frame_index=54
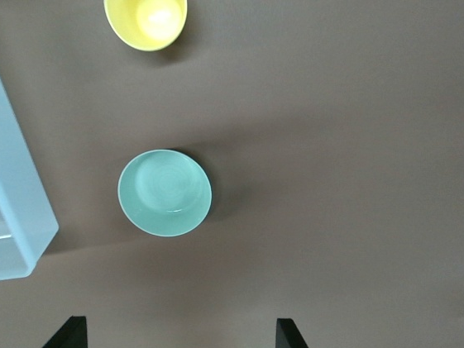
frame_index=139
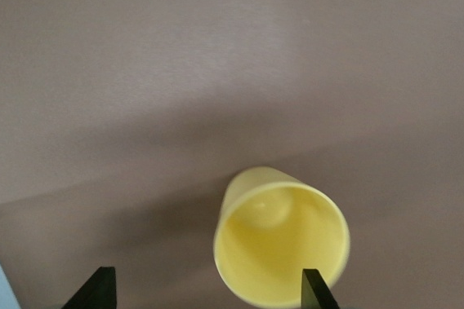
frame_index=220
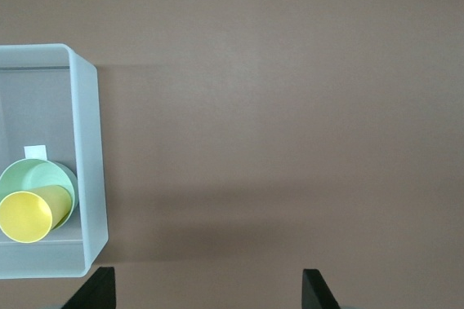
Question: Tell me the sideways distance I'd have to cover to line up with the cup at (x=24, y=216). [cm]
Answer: Left: 28.6 cm

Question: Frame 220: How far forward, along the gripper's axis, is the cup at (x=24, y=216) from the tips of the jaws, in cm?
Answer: Roughly 28.4 cm

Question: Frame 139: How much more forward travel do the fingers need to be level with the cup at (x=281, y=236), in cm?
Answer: Roughly 8.2 cm

